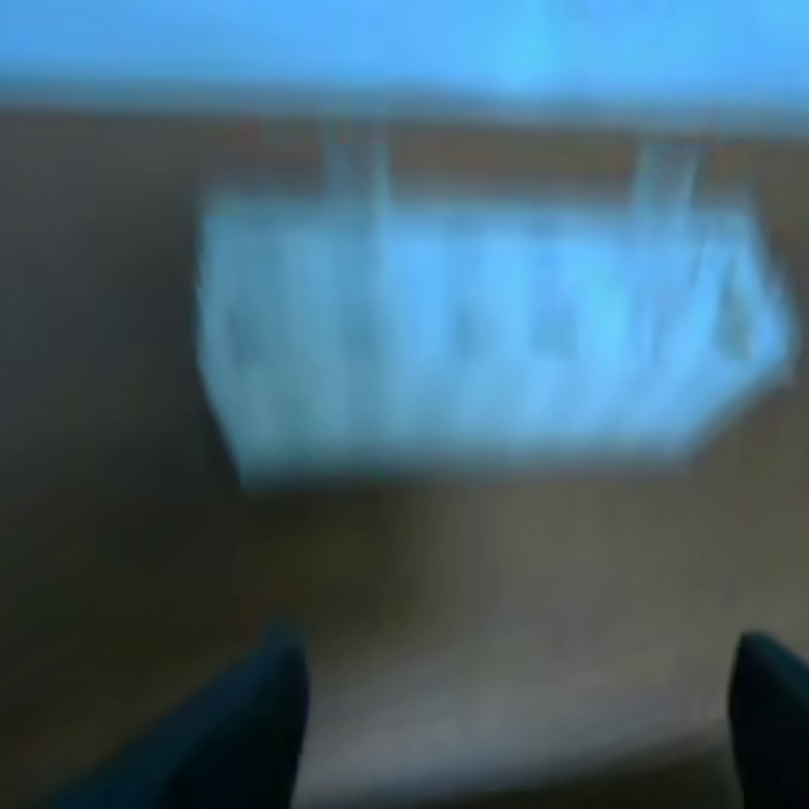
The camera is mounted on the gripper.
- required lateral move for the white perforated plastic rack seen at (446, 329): left
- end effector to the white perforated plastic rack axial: 0.139 m
